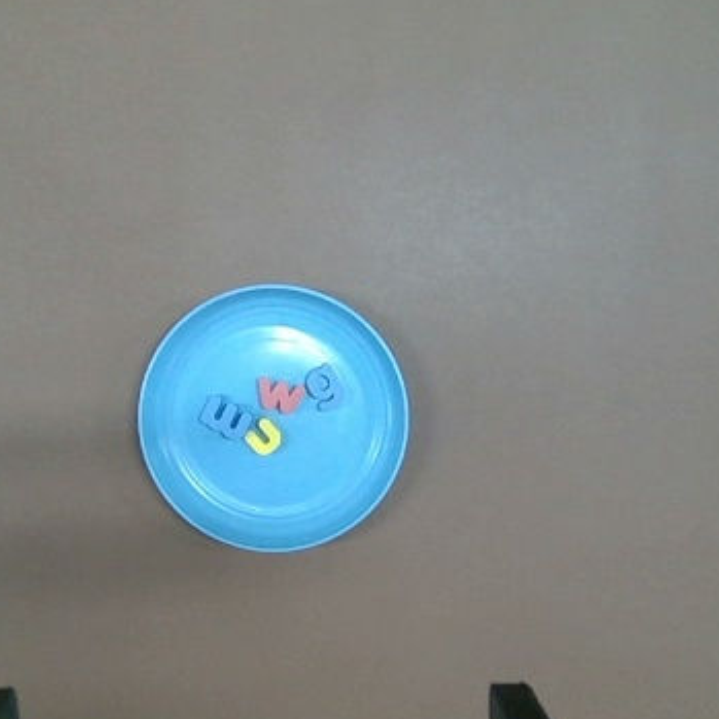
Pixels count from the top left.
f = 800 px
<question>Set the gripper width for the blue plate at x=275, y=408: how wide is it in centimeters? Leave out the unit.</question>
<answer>19.6</answer>
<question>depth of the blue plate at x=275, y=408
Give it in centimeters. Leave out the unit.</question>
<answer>59.6</answer>
